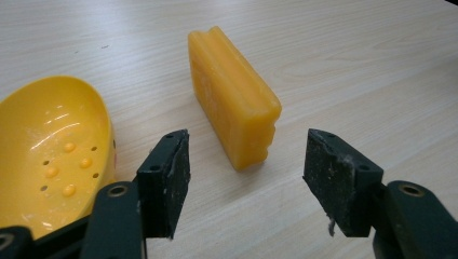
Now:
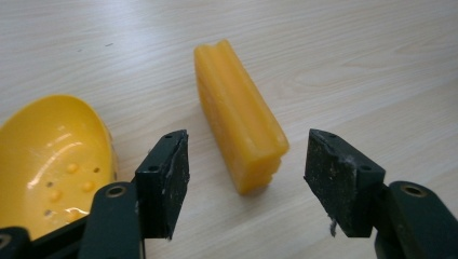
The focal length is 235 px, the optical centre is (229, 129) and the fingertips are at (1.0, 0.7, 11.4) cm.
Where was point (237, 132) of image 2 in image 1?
[231, 98]
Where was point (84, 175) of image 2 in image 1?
[82, 153]
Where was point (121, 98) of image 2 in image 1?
[117, 91]
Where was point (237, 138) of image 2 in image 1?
[231, 103]
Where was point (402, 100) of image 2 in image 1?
[384, 86]
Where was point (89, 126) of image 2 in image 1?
[87, 108]
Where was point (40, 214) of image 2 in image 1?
[37, 189]
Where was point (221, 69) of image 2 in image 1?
[214, 48]
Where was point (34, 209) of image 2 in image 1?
[30, 185]
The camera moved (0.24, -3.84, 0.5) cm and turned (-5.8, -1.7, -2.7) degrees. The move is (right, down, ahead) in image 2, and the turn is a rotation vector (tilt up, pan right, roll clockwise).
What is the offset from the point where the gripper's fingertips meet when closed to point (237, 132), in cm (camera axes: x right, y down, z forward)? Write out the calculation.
Match in image 1: (231, 98)
Lens distortion: small
With the camera's turn undone = (231, 98) rotated by (5.8, 1.7, 2.7) degrees = (240, 74)
Disparity in y = 74 - 132 = -58 px
Pixels from centre = 74 - 129 = -55 px
Depth = (focal length * move down - pixels from centre * move ahead) / disparity = (235 * (-3.84) - (-55) * 0.5) / (-58) = (-902.4 - (-27.5)) / (-58) = -874.9 / (-58) = 15.1 cm
Right of the camera = (x - centre x) * depth / focal length = (237 - 229) * 15.1 / 235 = 0.5 cm
Down from the camera = (y - centre y) * depth / focal length = (132 - 129) * 15.1 / 235 = 0.2 cm
Offset = (right, down, depth) - fingertips = (0.5, 0.2, 15.1) - (1.0, 0.7, 11.4) = (-0.5, -0.5, 3.7) cm
Between the fingers? no
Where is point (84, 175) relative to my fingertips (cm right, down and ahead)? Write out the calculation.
Match in image 1: (82, 153)
Lens distortion: small
With the camera's turn undone = (82, 153) rotated by (5.8, 1.7, 2.7) degrees = (92, 122)
Disparity in y = 122 - 175 = -53 px
Pixels from centre = 122 - 129 = -7 px
Depth = (focal length * move down - pixels from centre * move ahead) / disparity = (235 * (-3.84) - (-7) * 0.5) / (-53) = (-902.4 - (-3.5)) / (-53) = -898.9 / (-53) = 17.0 cm
Right of the camera = (x - centre x) * depth / focal length = (84 - 229) * 17.0 / 235 = -10.5 cm
Down from the camera = (y - centre y) * depth / focal length = (175 - 129) * 17.0 / 235 = 3.3 cm
Offset = (right, down, depth) - fingertips = (-10.5, 3.3, 17.0) - (1.0, 0.7, 11.4) = (-11.5, 2.6, 5.6) cm
Between the fingers? no
